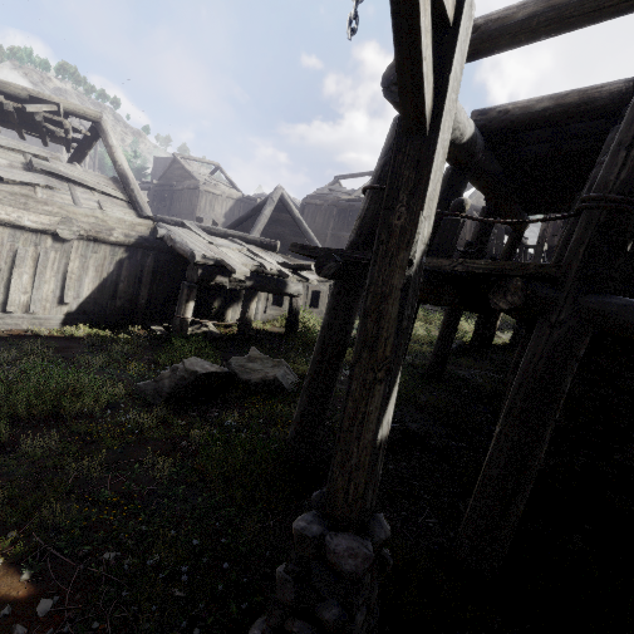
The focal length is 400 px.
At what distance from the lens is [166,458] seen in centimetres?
541

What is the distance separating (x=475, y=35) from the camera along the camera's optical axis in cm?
437

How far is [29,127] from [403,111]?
15044mm

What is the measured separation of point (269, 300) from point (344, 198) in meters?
17.7

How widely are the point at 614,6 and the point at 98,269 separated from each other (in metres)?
11.2

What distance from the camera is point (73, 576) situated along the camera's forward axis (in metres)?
3.38

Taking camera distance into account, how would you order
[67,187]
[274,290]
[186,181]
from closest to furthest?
[67,187]
[274,290]
[186,181]

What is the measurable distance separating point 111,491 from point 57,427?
1.78 meters

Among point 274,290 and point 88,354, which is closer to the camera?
point 88,354

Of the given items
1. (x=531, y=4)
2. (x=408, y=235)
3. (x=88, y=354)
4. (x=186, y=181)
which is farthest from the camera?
(x=186, y=181)

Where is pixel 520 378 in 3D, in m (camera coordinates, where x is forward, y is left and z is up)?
(3.90, -1.89, -0.57)

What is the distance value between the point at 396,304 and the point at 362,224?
2539 millimetres

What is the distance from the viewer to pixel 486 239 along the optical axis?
10.5 meters

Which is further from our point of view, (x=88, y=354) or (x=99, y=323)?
(x=99, y=323)

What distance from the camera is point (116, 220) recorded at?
10.7 metres

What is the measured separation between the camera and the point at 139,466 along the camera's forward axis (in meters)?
5.12

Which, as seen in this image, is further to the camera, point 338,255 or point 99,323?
point 99,323

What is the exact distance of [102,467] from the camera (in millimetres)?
4818

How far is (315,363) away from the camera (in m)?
5.30

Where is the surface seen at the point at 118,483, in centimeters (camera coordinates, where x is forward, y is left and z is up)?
(470, 237, -199)

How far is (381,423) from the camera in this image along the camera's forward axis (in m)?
2.68

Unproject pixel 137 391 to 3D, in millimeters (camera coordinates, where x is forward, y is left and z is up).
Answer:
(7267, 3329, -1364)

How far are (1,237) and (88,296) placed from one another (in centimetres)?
245
